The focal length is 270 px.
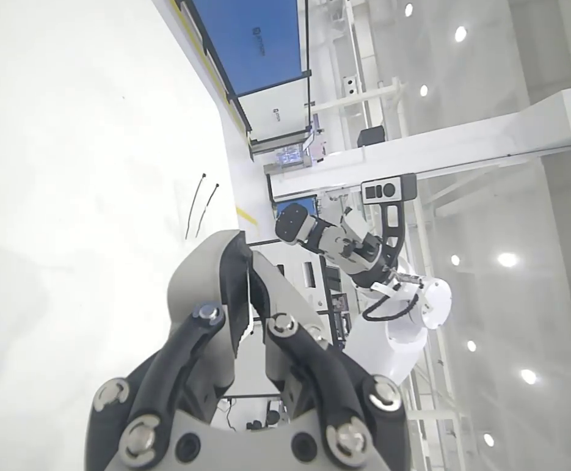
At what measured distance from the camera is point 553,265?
298.0 centimetres

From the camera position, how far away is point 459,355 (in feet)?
14.159

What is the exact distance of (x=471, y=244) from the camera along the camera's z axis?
3866 millimetres

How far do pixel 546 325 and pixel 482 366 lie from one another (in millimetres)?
1169

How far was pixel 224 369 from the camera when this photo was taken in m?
0.087

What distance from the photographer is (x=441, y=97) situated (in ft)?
12.253

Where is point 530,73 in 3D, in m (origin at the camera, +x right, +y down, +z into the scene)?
(2.112, -1.452, 2.857)

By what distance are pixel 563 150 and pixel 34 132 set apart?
353.7 cm

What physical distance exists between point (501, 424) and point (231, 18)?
5.075 m

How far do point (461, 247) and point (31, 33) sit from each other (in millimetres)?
4567

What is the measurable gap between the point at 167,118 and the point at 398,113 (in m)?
4.550

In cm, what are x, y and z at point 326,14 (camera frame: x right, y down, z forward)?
(51.1, -309.6, 397.4)

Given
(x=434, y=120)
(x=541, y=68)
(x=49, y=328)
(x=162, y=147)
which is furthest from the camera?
(x=434, y=120)

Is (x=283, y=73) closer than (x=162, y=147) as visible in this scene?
No

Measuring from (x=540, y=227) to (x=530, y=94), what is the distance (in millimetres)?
1217

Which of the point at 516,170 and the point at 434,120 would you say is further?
the point at 434,120

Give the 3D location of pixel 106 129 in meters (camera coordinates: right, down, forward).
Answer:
(-0.184, -0.108, 0.249)

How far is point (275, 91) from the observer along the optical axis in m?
2.475

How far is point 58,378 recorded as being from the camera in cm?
16.6

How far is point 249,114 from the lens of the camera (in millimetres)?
2755

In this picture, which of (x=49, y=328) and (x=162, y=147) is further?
(x=162, y=147)

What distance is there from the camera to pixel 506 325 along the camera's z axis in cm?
354.3

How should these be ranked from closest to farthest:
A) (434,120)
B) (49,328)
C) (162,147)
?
(49,328)
(162,147)
(434,120)
